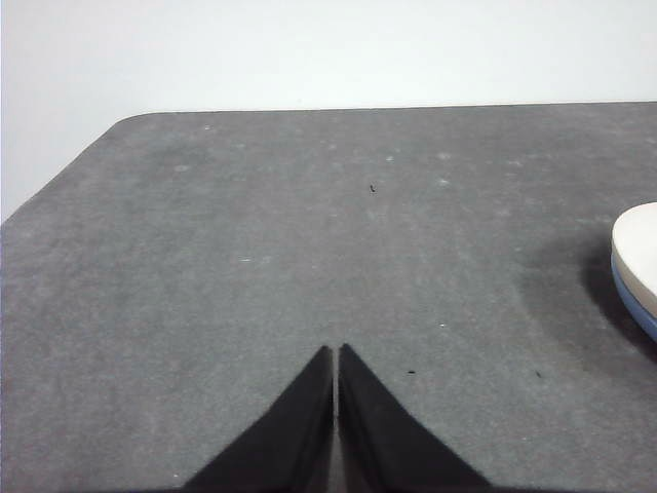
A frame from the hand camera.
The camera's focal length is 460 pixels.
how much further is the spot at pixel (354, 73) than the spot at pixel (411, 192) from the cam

By about 206 mm.

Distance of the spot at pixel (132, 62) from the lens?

The depth is 649 mm.

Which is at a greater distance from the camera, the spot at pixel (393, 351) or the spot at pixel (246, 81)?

the spot at pixel (246, 81)

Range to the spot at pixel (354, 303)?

Depth: 324 mm.

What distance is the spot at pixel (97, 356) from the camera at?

Estimated at 284 mm.

